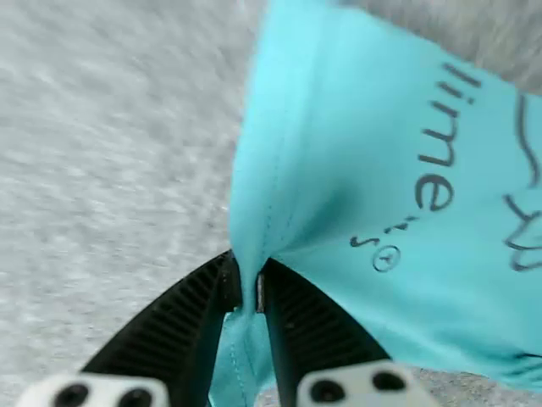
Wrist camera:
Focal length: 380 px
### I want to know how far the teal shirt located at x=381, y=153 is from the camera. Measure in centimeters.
14.1 cm

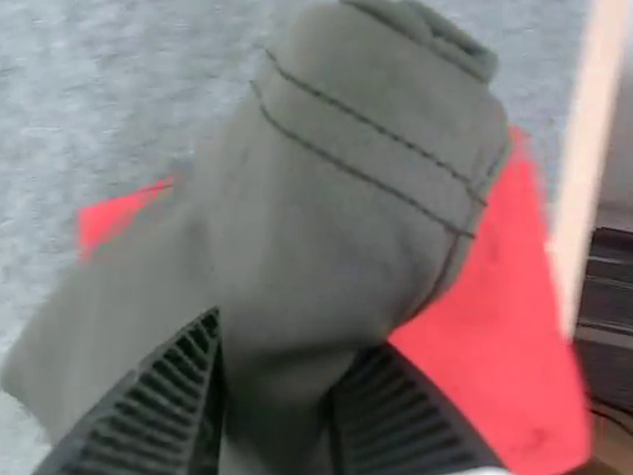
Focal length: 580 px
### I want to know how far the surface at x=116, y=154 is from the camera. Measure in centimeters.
29.0 cm

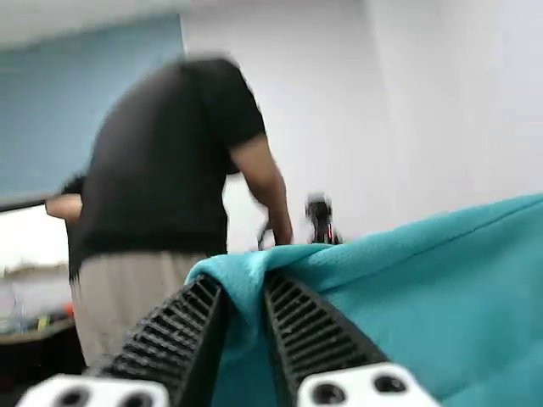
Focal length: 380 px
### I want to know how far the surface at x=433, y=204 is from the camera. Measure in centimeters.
132.8 cm

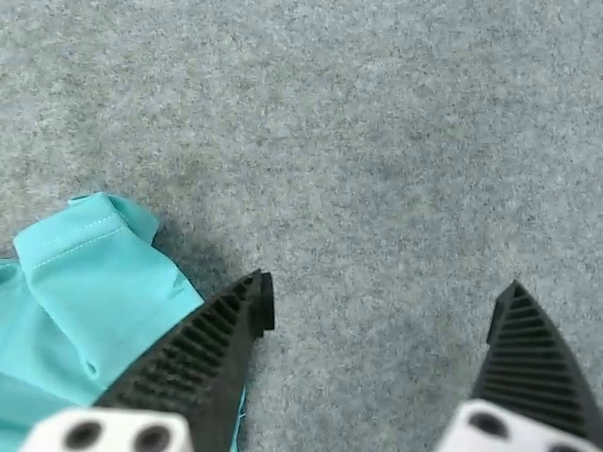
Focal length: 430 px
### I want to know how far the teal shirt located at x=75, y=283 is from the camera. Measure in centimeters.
16.8 cm

